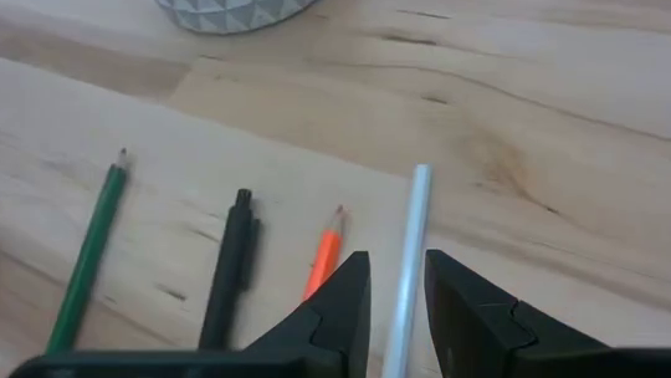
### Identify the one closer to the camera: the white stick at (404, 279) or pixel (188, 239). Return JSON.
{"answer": "white stick at (404, 279)"}

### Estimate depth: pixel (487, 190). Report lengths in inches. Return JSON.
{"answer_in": 6.4}

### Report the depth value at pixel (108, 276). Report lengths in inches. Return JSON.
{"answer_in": 7.1}

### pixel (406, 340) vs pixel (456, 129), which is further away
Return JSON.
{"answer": "pixel (456, 129)"}

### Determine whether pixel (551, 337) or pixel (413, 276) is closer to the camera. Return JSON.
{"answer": "pixel (551, 337)"}

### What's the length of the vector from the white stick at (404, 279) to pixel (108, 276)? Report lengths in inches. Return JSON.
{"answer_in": 5.0}

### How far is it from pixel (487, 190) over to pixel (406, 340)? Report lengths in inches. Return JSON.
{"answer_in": 2.7}

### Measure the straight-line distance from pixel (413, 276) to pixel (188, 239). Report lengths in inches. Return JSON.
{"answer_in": 3.9}

